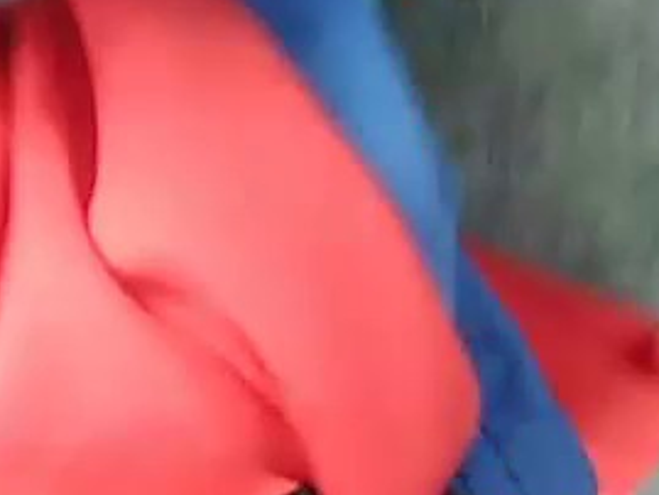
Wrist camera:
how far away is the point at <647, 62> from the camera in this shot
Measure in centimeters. 17.8
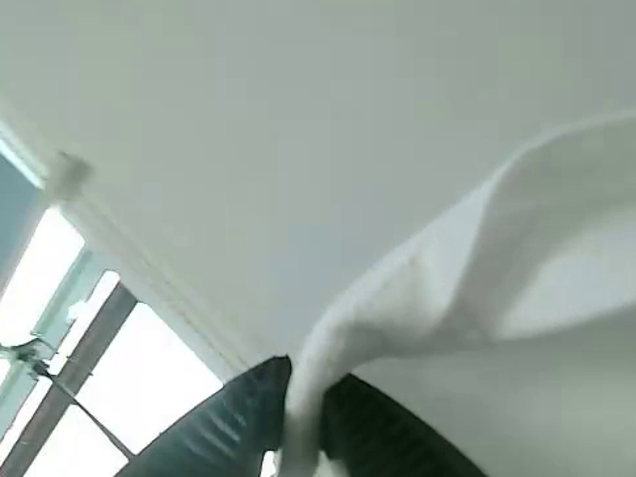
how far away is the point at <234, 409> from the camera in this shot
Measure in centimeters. 11.1
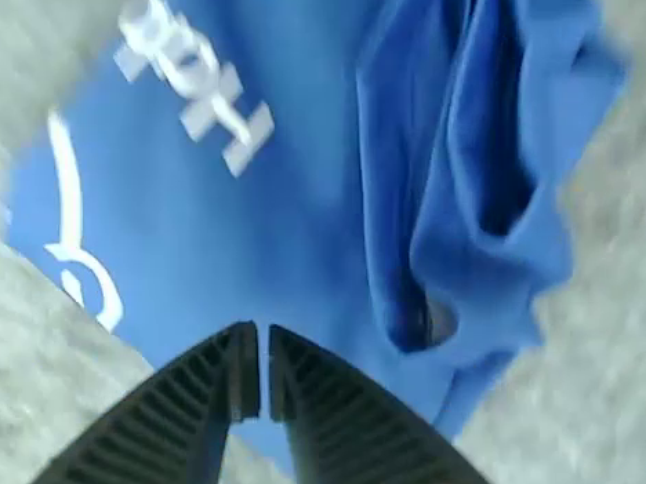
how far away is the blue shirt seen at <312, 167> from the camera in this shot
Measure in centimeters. 18.5
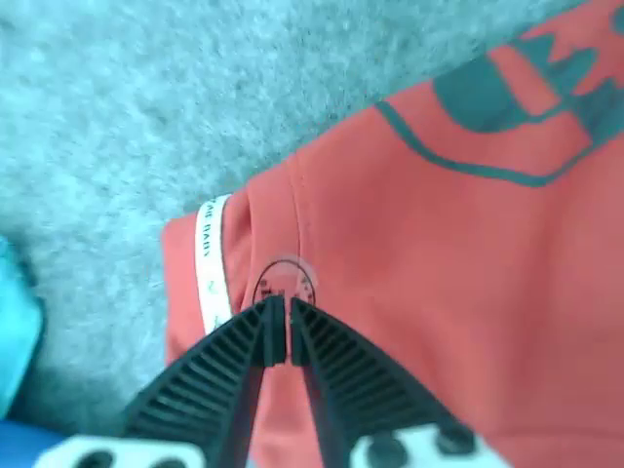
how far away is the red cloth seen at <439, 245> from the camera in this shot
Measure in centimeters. 15.6
